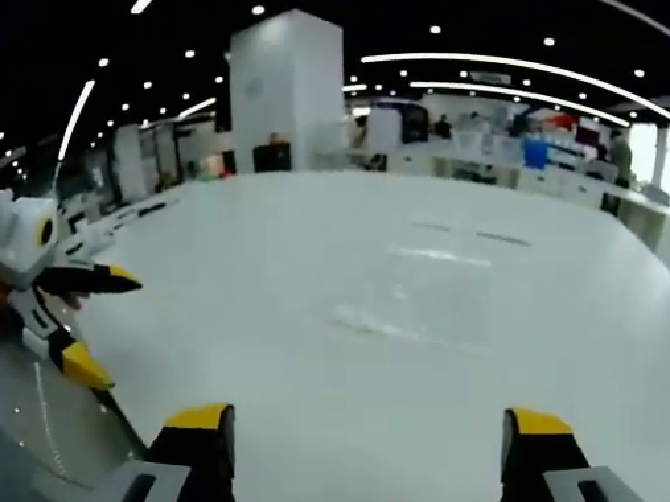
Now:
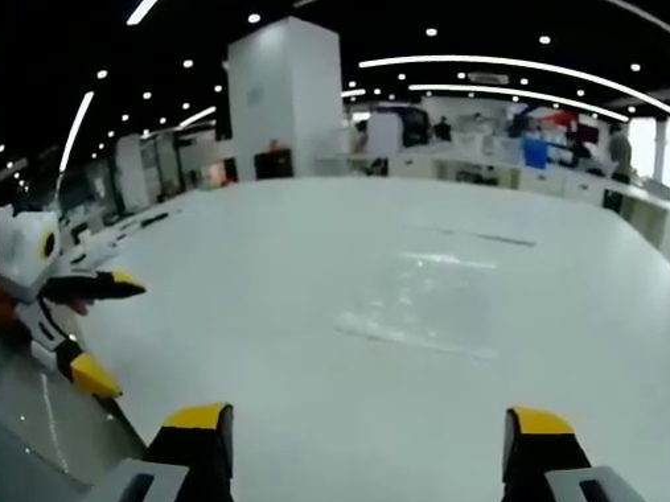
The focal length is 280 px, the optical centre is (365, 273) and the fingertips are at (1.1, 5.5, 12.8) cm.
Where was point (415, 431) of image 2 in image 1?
[409, 427]
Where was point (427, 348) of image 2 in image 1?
[422, 344]
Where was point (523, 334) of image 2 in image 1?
[518, 333]
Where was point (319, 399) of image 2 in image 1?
[314, 394]
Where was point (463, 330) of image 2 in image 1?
[458, 327]
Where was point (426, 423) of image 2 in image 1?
[419, 419]
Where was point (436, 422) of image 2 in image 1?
[430, 418]
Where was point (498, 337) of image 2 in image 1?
[493, 335]
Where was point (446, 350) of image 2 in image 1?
[440, 346]
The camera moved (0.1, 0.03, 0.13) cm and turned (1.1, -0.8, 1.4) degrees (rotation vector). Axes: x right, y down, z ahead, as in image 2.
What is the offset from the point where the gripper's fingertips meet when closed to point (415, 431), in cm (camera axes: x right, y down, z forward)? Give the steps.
Same point in image 1: (409, 427)
Lens distortion: too large to triangulate
Depth ≈ 18.7 cm
Right of the camera ≈ 3.8 cm
Down from the camera ≈ 12.0 cm
Offset = (right, down, depth) − fingertips = (3.8, 12.0, 18.7) − (1.1, 5.5, 12.8) = (2.7, 6.5, 5.9) cm
Between the fingers? no
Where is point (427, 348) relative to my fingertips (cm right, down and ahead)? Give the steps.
Same point in image 1: (422, 344)
Lens distortion: small
Corrected for the turn = (422, 344) rotated by (-1.1, 0.8, -1.4) degrees = (428, 348)
Shift in x = 428 − 427 = 1 px, too small to triangulate
Depth ≈ 26.9 cm
Right of the camera ≈ 6.2 cm
Down from the camera ≈ 7.5 cm
Offset = (right, down, depth) − fingertips = (6.2, 7.5, 26.9) − (1.1, 5.5, 12.8) = (5.1, 2.0, 14.1) cm
Between the fingers? no
